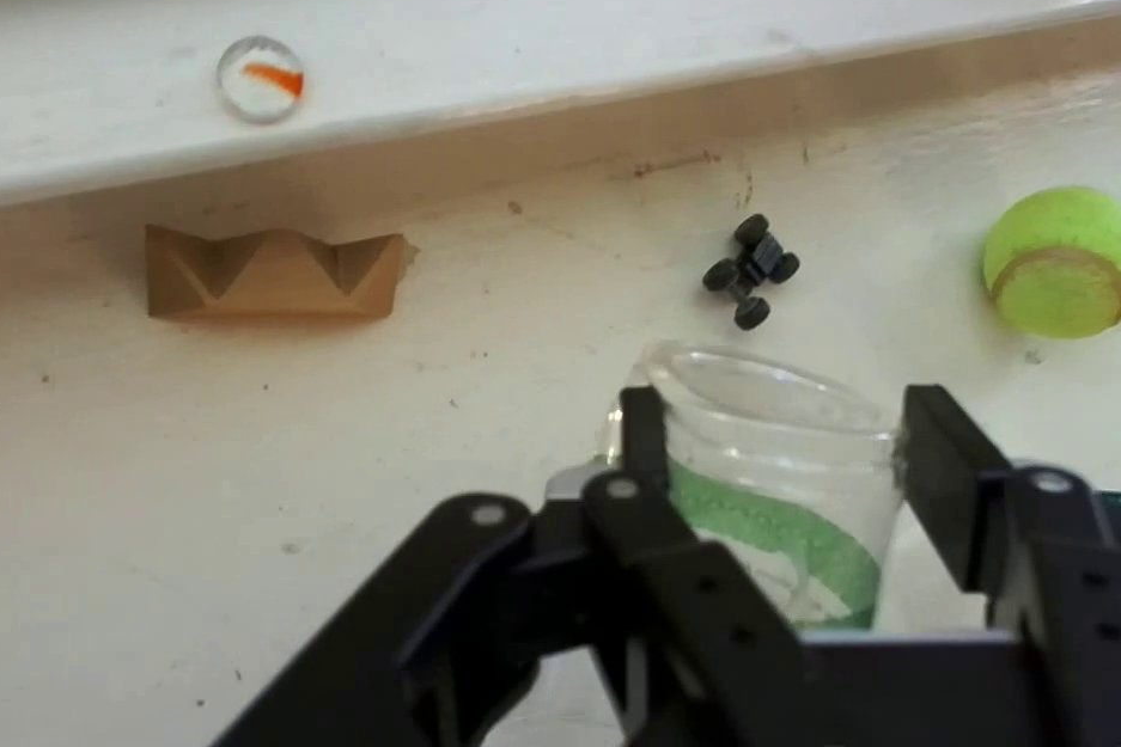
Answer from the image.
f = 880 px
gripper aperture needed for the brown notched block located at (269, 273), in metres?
0.02
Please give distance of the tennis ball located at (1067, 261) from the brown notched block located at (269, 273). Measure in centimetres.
28
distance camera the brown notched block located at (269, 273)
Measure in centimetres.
24
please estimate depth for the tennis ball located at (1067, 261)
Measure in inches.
13
